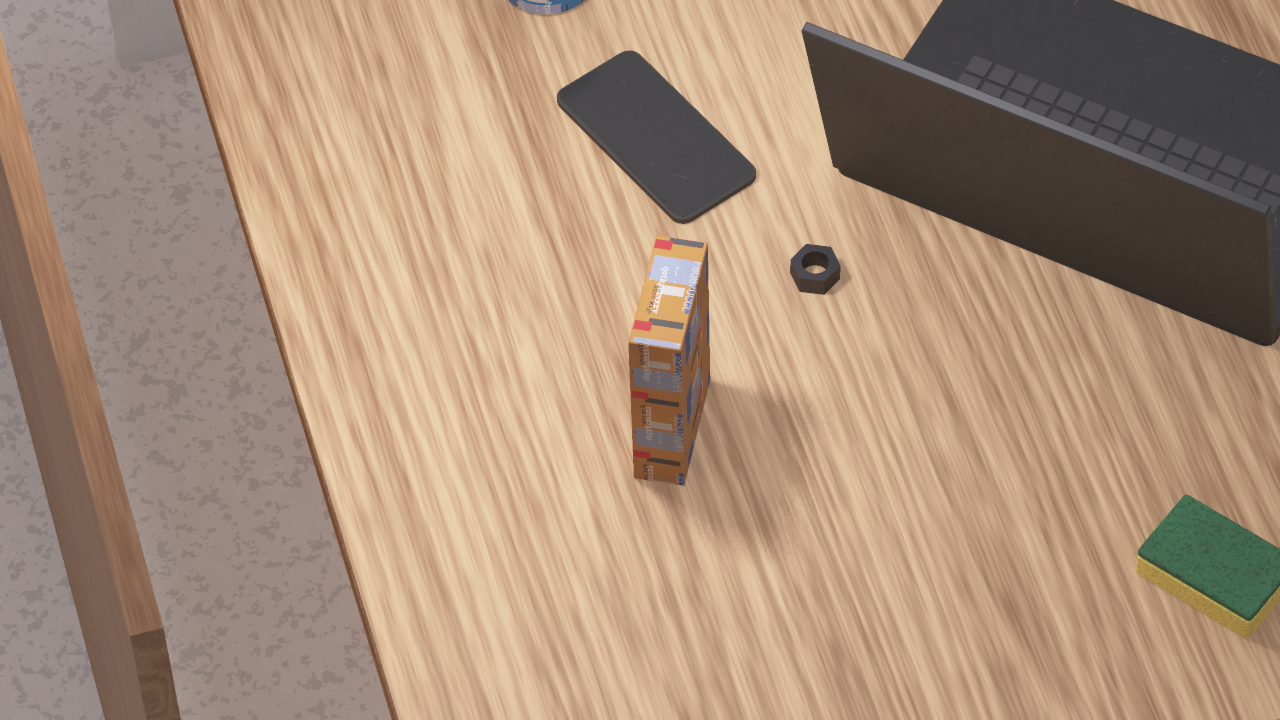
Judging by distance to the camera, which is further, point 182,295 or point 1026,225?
point 182,295

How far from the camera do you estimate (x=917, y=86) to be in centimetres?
328.9

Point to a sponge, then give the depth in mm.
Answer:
[1213,565], 3256 mm

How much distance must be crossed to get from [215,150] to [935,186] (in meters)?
1.103

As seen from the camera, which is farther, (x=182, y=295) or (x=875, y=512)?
(x=182, y=295)

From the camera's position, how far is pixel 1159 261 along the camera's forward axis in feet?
11.011

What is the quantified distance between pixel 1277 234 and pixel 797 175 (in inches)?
14.10

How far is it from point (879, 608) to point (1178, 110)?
0.495 meters

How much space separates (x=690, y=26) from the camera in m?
3.595

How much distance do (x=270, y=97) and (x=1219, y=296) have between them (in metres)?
0.740

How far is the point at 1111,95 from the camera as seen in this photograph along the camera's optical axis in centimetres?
352.9

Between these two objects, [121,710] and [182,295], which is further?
[182,295]

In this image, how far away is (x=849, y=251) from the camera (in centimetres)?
346.2

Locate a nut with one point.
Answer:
[815,259]

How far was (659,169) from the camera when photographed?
350.2 centimetres

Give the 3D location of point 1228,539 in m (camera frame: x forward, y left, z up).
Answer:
(3.269, -0.409, -0.125)

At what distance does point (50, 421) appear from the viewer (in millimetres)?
3340

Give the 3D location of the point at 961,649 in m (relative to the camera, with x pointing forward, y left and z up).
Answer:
(3.254, -0.223, -0.201)

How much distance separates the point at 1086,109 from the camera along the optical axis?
11.551 feet
